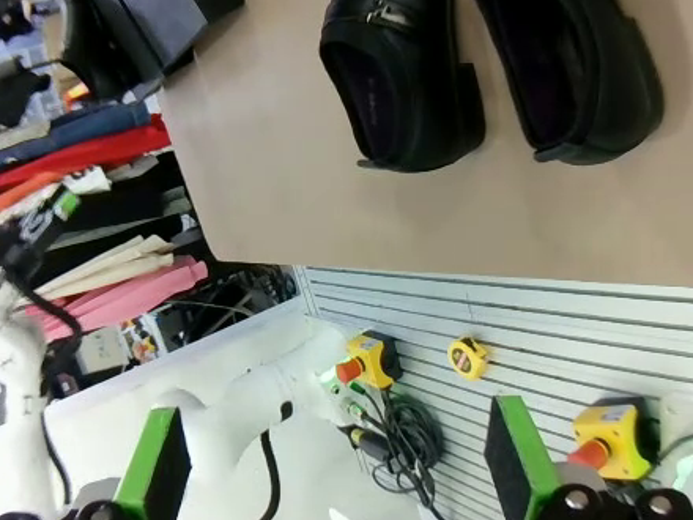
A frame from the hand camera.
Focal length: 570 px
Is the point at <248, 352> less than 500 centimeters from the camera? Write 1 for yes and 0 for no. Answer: 1
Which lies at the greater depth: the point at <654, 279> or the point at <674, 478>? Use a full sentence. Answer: Depth comparison of the point at <654, 279> and the point at <674, 478>: the farther is the point at <674, 478>.
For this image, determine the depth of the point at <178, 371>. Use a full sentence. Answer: Along the camera's viewing axis, the point at <178, 371> is 203.7 centimeters out.
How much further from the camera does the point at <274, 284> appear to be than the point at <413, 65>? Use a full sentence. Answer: Behind the point at <413, 65>, at a greater camera distance, sits the point at <274, 284>, by 323.2 centimeters.
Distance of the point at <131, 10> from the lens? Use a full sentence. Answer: Looking through the camera, the point at <131, 10> is about 79.3 centimeters away.
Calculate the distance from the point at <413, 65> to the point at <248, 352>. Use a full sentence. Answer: Measured in 3D, the distance from the point at <413, 65> to the point at <248, 352> is 189.5 centimeters.
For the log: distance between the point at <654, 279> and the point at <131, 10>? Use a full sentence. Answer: The actual distance between the point at <654, 279> and the point at <131, 10> is close to 80.8 centimeters.
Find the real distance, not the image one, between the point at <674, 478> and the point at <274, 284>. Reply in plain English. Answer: Straight-line distance, the point at <674, 478> to the point at <274, 284>: 321.4 centimeters.
